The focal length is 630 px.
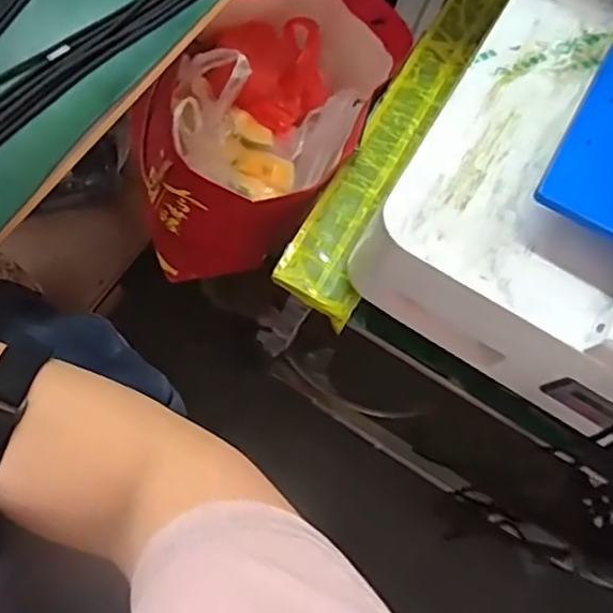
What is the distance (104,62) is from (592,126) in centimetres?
36.2

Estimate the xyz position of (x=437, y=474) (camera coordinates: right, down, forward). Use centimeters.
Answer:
(16.8, 22.8, 103.4)

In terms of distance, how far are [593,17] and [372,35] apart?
229 millimetres

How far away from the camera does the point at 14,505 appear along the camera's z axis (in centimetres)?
30.7

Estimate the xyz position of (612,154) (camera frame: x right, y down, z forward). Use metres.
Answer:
(0.209, -0.114, 0.498)

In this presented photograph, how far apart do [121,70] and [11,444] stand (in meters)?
0.285

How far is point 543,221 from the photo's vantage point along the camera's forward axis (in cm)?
51.9

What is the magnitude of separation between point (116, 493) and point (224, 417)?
779 millimetres

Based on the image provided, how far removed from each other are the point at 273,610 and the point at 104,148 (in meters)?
0.695

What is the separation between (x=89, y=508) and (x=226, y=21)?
576 millimetres

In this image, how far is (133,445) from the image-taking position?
33.5cm

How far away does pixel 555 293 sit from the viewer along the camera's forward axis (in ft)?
1.656

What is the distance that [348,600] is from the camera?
24.0cm

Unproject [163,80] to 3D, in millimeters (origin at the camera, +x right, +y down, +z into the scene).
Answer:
(-163, -258, 669)

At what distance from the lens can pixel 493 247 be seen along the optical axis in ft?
1.667

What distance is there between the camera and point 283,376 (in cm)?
108.8

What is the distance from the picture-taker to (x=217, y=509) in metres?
0.279

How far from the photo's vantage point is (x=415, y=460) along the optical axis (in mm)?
1043
